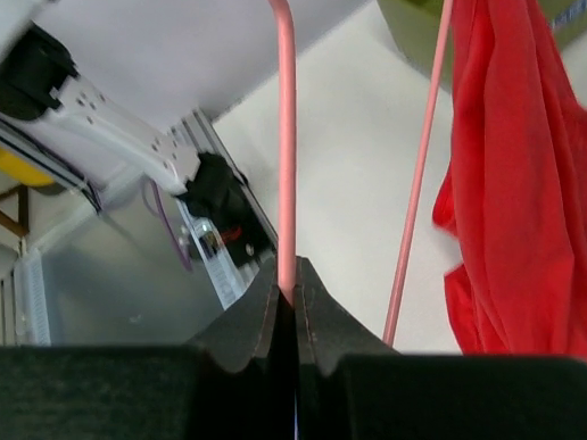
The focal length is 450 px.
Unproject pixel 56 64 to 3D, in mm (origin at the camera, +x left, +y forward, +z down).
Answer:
(267, 492, -176)

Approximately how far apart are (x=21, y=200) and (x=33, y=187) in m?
0.30

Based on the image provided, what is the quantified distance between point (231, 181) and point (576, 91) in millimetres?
507

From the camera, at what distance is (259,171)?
2.590 feet

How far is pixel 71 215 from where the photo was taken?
966 mm

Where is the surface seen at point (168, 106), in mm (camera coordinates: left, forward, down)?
(257, 908, -234)

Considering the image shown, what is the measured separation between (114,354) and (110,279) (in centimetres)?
86.4

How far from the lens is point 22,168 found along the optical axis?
214.1cm

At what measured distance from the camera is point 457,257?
1.871 feet

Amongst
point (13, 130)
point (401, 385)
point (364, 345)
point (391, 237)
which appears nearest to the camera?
point (401, 385)

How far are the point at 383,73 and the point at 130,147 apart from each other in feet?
1.48

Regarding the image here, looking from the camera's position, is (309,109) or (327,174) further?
(309,109)

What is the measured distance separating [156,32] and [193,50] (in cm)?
8.0

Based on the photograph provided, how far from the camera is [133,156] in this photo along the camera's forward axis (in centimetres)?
58.0

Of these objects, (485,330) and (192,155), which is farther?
(192,155)

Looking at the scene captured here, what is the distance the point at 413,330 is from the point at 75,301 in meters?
0.63

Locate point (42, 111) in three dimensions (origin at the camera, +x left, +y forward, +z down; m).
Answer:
(0.285, 0.497, -0.123)

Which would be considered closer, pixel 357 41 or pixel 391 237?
pixel 391 237

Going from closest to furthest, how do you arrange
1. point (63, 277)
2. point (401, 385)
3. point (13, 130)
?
point (401, 385) → point (13, 130) → point (63, 277)

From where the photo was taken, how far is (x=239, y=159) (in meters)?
0.83

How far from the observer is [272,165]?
784 mm

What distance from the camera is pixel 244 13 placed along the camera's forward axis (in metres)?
0.84

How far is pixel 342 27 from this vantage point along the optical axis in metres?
0.87
